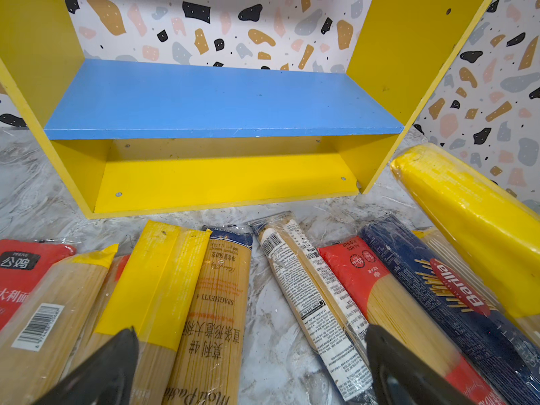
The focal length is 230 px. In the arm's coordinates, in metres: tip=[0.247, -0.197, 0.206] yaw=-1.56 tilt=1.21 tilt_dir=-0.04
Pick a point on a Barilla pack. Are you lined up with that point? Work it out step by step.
Barilla pack: at (485, 348)
Spot straight below the gripper: (225, 397)
Offset right in the picture ≈ 0.307 m
Offset up in the picture ≈ 0.044 m
Picture right, in the arm's axes = (cos(yaw), sin(yaw)) = (cos(-1.56), sin(-1.56)) = (0.011, -1.000)
Picture up, in the arm's axes = (-sin(yaw), cos(yaw)) = (1.000, 0.011)
Move = offset right × picture right + offset up × picture up = 0.307 × (0.011, -1.000) + 0.044 × (1.000, 0.011) = (0.047, -0.307) m
New position = tip + move = (0.247, -0.197) + (0.047, -0.307) = (0.294, -0.504) m
Length of the move = √(0.047² + (-0.307)²) = 0.311 m
Lined up (within 0.02 m)? 0.311 ≥ 0.02, so no
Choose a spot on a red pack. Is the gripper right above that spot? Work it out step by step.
Red pack: at (18, 263)
Spot straight below the gripper: (225, 397)
Offset right in the picture ≈ -0.255 m
Offset up in the picture ≈ 0.117 m
Picture right, in the arm's axes = (cos(yaw), sin(yaw)) = (cos(-1.56), sin(-1.56)) = (0.011, -1.000)
Picture up, in the arm's axes = (-sin(yaw), cos(yaw)) = (1.000, 0.011)
Move = offset right × picture right + offset up × picture up = -0.255 × (0.011, -1.000) + 0.117 × (1.000, 0.011) = (0.114, 0.256) m
New position = tip + move = (0.247, -0.197) + (0.114, 0.256) = (0.361, 0.059) m
Length of the move = √(0.114² + 0.256²) = 0.280 m
Lined up (within 0.02 m)? 0.280 ≥ 0.02, so no
